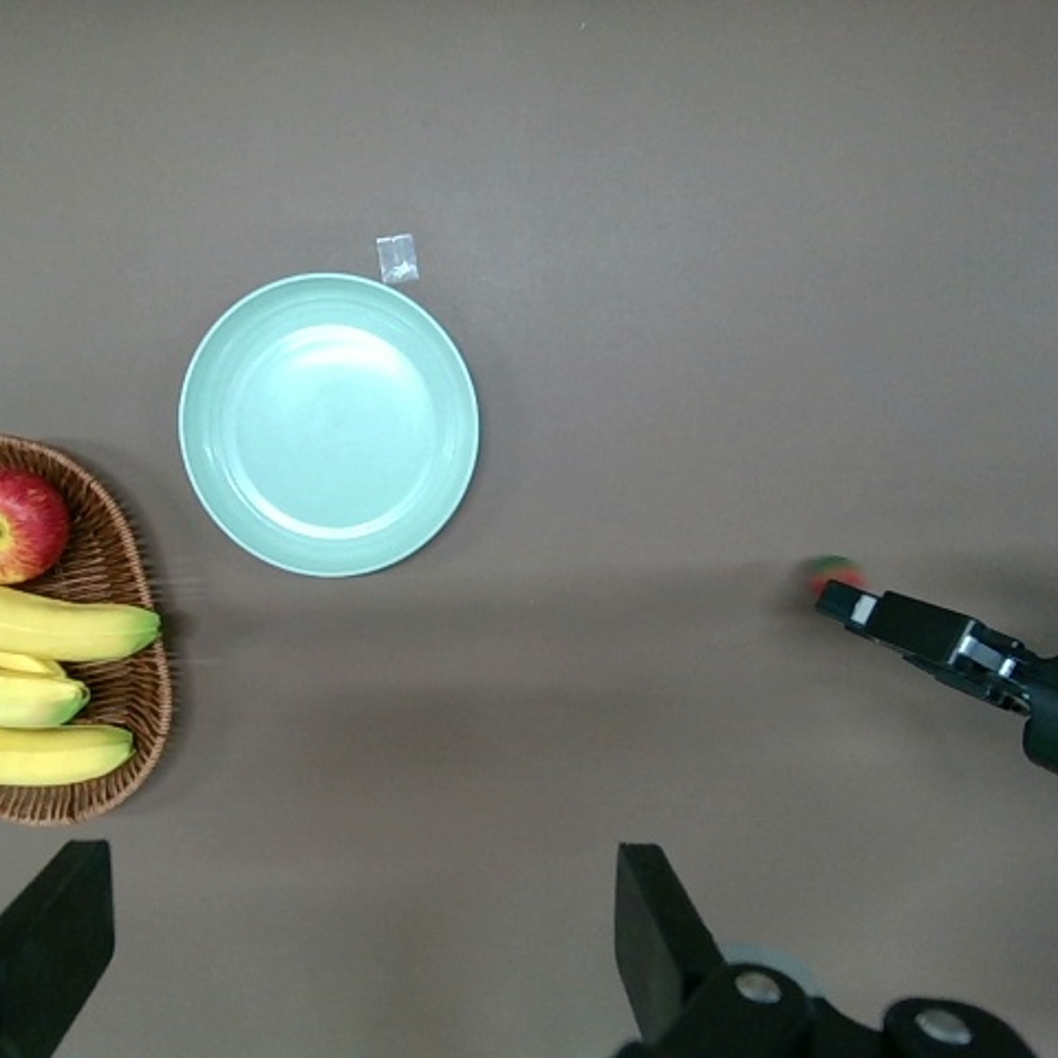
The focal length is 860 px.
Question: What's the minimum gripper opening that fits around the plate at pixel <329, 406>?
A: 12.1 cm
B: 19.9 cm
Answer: B

